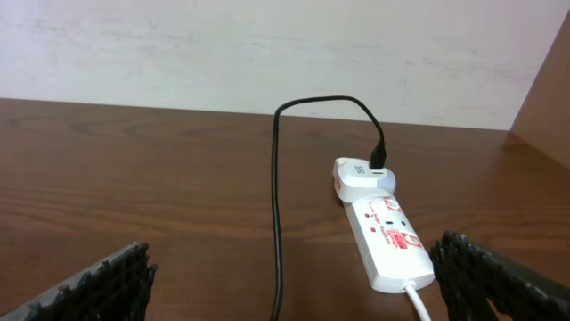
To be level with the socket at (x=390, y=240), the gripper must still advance 16.5 centimetres.
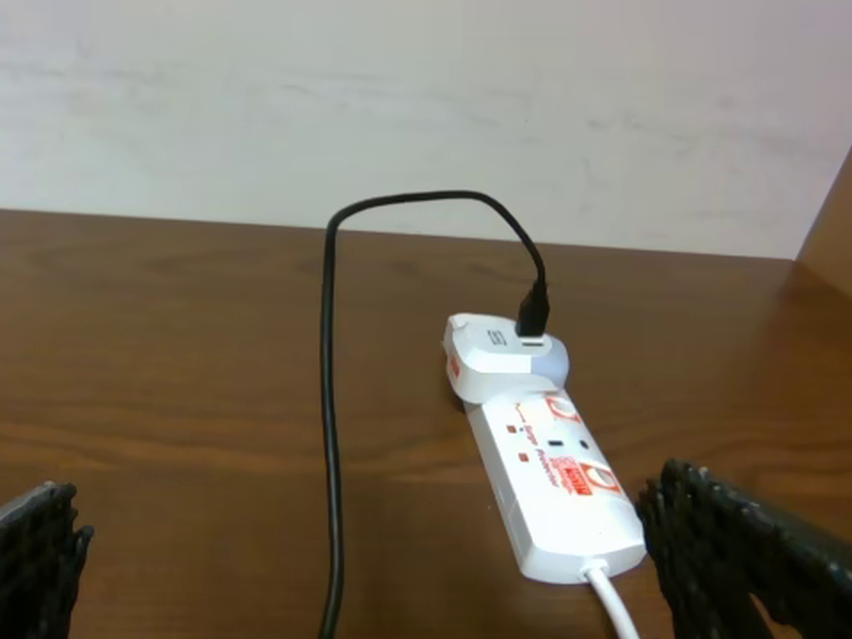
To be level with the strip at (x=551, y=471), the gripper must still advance 17.0 centimetres.
